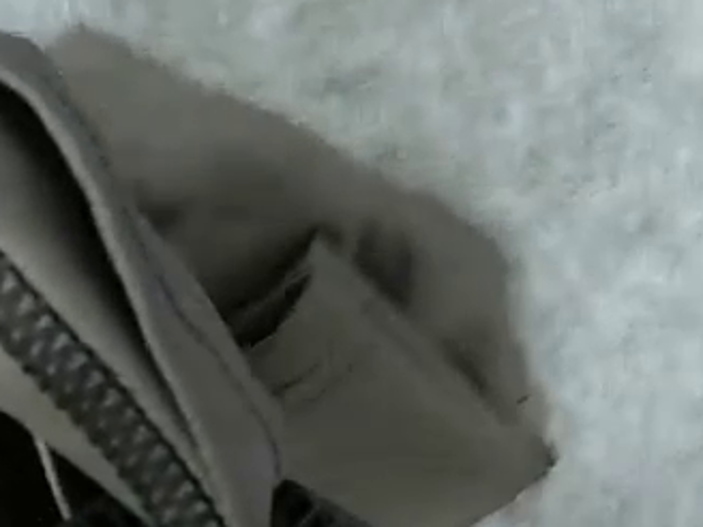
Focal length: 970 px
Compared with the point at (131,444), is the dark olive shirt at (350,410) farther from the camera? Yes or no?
Yes
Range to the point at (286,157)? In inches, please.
Looks like 8.5 in.
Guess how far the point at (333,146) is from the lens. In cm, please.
Around 22.6 cm.
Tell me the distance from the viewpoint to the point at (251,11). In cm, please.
About 22.4 cm.
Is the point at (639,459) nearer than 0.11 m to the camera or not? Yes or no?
No
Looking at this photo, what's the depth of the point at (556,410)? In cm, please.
It's about 23.5 cm away.
